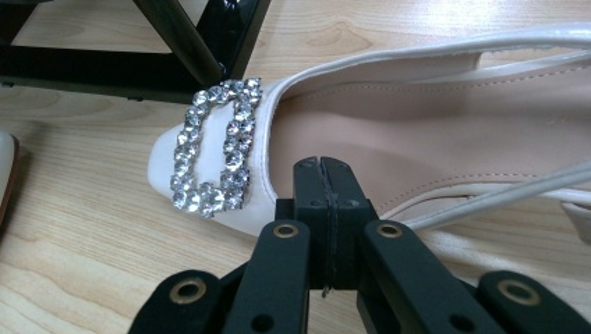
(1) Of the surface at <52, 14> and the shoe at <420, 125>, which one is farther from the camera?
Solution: the surface at <52, 14>
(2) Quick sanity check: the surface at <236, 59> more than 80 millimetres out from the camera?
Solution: yes
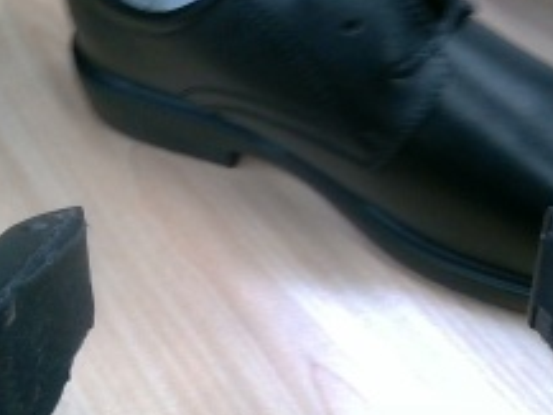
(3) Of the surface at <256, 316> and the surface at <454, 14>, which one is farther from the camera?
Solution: the surface at <256, 316>
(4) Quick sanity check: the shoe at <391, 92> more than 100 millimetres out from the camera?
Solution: yes
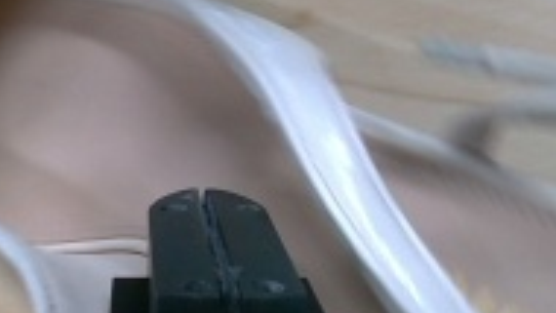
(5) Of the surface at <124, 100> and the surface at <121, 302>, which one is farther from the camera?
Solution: the surface at <124, 100>
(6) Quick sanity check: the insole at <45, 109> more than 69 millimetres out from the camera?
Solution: yes
